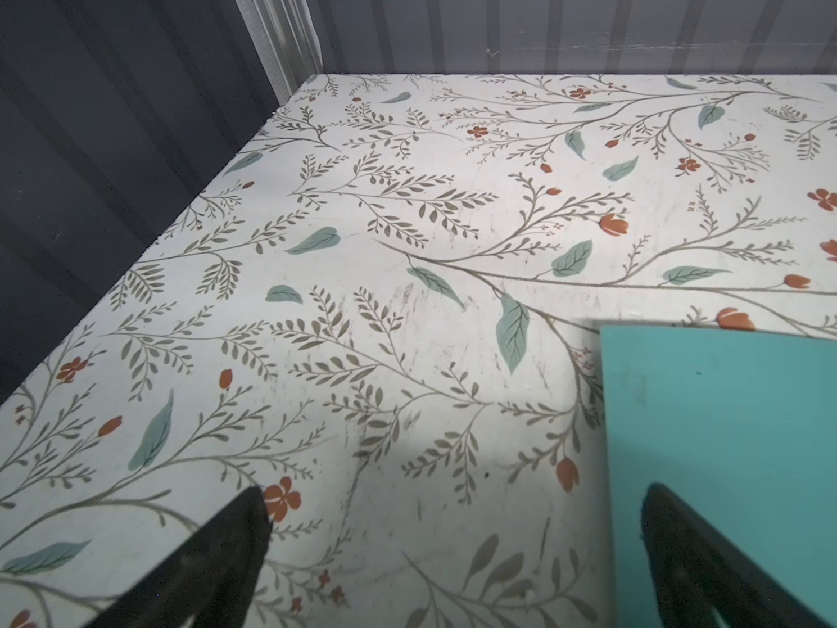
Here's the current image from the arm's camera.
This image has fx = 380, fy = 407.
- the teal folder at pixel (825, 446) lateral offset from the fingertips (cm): 13 right
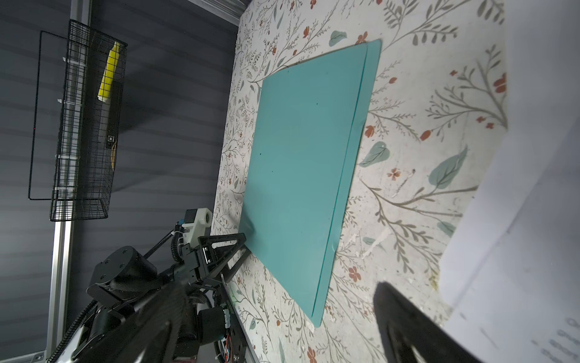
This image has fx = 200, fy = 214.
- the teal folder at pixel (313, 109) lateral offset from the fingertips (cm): 5 right
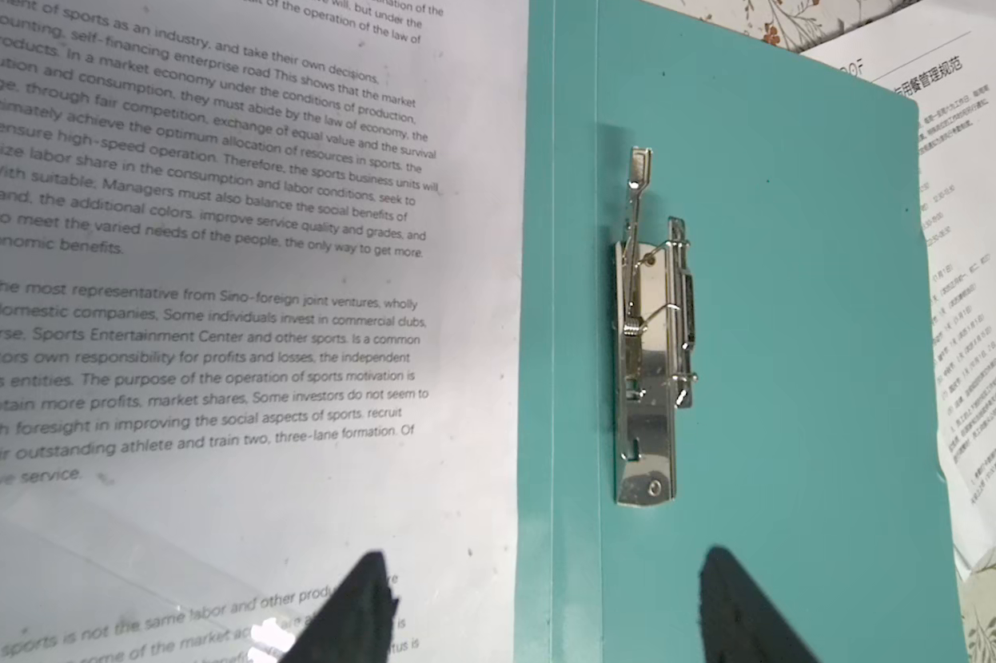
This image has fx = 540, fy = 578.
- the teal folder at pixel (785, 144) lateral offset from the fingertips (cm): 13 right
